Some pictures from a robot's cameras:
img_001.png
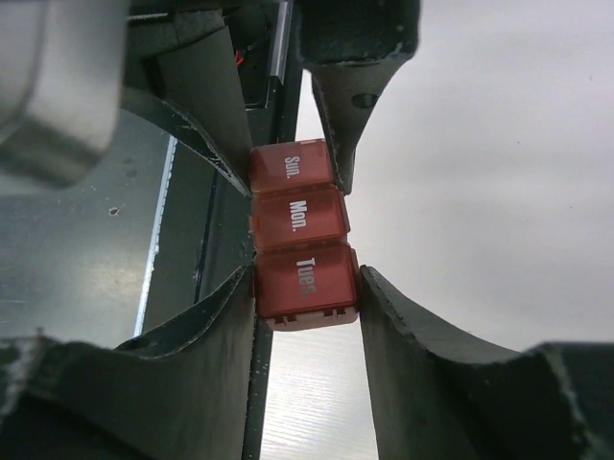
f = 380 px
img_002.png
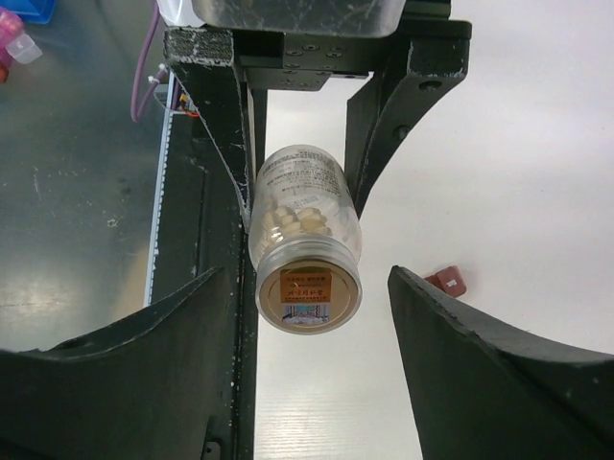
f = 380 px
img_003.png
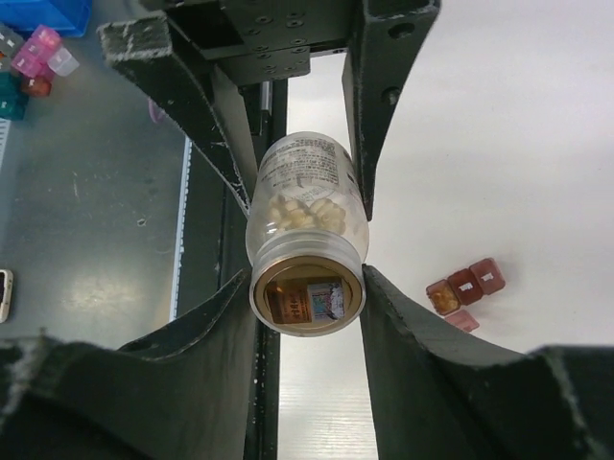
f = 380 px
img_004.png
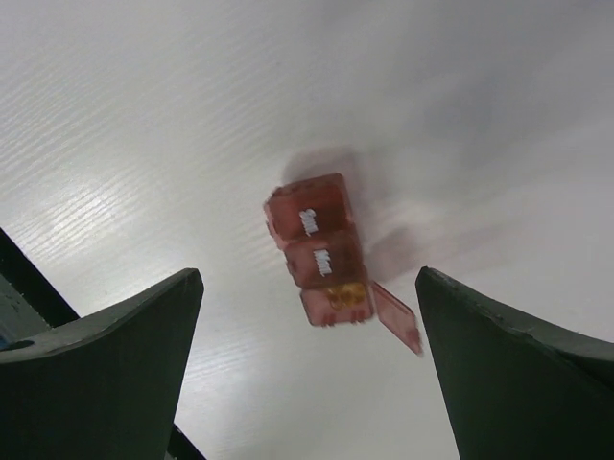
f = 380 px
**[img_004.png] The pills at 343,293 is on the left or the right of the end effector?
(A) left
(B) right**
(B)

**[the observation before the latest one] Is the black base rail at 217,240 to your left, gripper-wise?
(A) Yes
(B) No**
(A)

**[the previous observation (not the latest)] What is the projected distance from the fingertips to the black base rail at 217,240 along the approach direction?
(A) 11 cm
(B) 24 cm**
(B)

